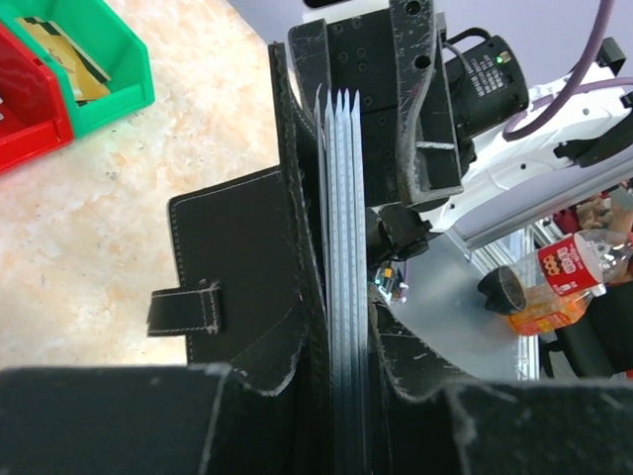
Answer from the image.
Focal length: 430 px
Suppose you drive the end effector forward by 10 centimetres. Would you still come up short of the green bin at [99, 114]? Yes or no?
yes
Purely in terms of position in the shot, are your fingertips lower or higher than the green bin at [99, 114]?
lower
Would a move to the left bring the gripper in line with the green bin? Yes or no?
yes
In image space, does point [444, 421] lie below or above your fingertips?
below
